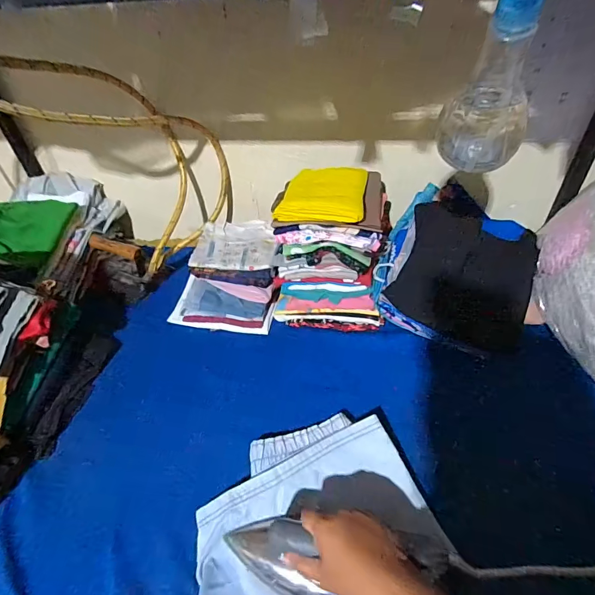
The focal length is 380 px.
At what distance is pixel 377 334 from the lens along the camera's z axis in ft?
2.336

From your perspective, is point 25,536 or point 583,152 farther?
point 583,152

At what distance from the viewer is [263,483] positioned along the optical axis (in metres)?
0.502

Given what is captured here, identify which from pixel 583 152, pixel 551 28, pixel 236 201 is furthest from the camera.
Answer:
pixel 236 201

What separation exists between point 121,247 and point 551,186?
0.886 m

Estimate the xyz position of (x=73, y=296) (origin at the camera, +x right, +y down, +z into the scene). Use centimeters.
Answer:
(-48.8, -0.2, 82.3)

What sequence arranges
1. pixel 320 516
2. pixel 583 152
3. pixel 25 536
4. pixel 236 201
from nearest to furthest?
pixel 320 516 → pixel 25 536 → pixel 583 152 → pixel 236 201

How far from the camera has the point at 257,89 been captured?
0.725m

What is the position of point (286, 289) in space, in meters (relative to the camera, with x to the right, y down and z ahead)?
(-0.021, -0.016, 0.704)

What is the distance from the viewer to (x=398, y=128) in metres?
0.727

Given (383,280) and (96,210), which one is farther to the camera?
(96,210)

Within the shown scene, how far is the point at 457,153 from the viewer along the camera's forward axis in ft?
1.328

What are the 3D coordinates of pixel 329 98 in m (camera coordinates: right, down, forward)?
(0.061, -0.380, 0.720)

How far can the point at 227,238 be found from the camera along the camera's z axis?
2.591 feet

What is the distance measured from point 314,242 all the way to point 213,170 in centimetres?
37.7

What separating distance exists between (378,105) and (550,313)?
486 mm

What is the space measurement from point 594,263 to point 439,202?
0.285m

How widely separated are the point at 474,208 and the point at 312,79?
1.303 feet

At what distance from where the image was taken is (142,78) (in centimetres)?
73.2

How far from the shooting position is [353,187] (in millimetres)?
683

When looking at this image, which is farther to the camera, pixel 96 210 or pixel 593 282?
pixel 96 210

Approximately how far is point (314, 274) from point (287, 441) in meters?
0.286

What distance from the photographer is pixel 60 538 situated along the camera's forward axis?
0.518 metres
